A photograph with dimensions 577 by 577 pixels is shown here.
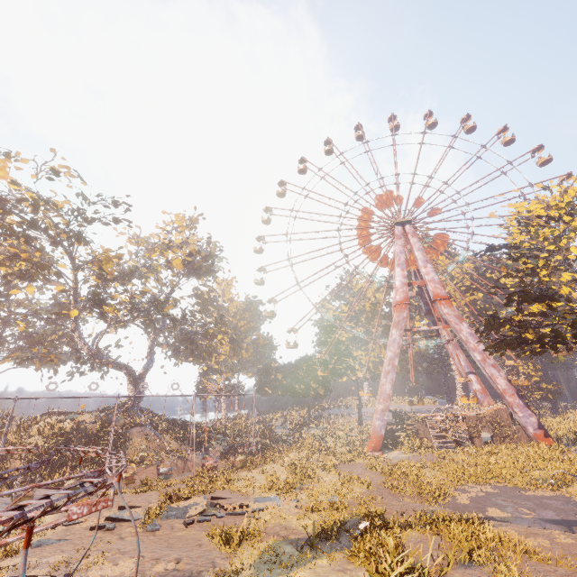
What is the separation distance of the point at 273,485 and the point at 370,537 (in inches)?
384

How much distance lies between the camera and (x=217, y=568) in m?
9.27

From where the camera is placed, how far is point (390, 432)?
102ft

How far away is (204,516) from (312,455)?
14.2 m

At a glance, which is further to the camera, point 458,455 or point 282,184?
point 282,184

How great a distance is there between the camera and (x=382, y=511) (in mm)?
13078

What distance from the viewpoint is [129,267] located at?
3572cm

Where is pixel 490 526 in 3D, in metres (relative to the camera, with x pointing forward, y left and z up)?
(10.44, -7.32, -8.63)

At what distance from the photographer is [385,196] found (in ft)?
146

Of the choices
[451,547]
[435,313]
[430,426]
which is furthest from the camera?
[435,313]

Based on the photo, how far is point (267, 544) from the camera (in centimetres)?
1089

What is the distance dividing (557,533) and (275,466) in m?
19.1

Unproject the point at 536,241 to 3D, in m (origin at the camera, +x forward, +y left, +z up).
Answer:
(23.09, -19.88, 3.79)

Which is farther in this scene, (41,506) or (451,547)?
(451,547)

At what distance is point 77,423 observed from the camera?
25797 mm

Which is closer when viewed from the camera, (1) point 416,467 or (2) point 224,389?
(1) point 416,467

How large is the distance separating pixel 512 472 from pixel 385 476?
8.63m

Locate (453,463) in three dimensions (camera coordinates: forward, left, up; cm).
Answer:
(2409, -1382, -1464)

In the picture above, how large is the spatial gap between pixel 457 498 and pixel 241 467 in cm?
1644

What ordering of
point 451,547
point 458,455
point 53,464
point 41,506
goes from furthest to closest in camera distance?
point 458,455, point 53,464, point 451,547, point 41,506

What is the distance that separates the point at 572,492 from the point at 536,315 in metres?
10.8

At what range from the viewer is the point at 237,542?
1098 cm

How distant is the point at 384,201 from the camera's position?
42344 millimetres
